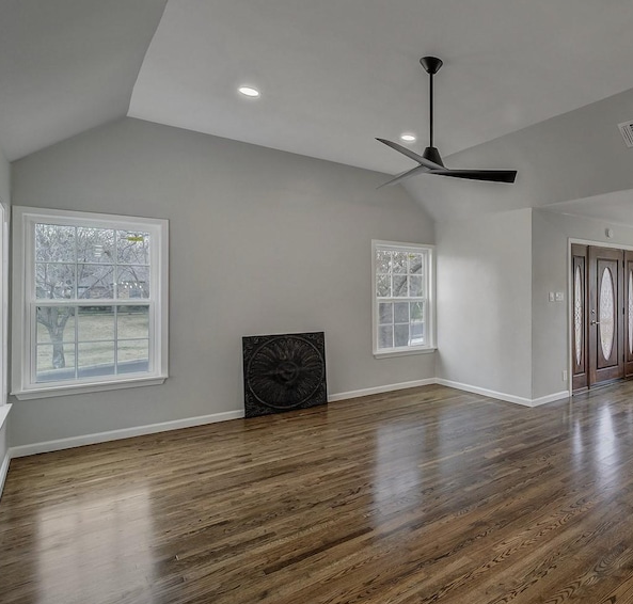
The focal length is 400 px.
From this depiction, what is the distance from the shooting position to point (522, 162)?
4.26 meters

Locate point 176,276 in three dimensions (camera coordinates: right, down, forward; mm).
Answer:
(-1438, -258, 4130)

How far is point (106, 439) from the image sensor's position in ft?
12.5

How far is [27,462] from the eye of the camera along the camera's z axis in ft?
11.0

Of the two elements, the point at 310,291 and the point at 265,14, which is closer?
the point at 265,14

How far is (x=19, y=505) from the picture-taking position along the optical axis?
2658mm

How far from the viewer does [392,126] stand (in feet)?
12.8

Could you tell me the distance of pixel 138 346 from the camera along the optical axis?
4029mm

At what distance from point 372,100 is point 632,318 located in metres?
5.94

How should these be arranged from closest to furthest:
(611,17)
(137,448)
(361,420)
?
(611,17), (137,448), (361,420)

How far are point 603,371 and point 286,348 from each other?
15.6 ft

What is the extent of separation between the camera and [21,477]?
3064 millimetres

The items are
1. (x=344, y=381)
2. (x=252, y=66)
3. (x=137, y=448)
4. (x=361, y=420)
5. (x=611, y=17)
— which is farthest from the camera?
(x=344, y=381)

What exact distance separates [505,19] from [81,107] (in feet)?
9.83

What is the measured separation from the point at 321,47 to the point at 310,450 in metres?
3.14

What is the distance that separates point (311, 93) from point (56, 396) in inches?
135

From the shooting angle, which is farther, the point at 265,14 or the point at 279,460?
the point at 279,460

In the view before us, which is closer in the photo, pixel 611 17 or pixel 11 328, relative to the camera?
pixel 611 17

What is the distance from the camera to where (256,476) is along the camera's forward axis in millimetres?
3084

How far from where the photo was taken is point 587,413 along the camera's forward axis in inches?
182

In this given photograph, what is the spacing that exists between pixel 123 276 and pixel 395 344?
3.65 metres

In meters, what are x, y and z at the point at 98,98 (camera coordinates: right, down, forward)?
(-1.68, -1.57, 3.10)

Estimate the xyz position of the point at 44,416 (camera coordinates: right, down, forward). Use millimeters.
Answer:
(-2405, 1014, 3546)
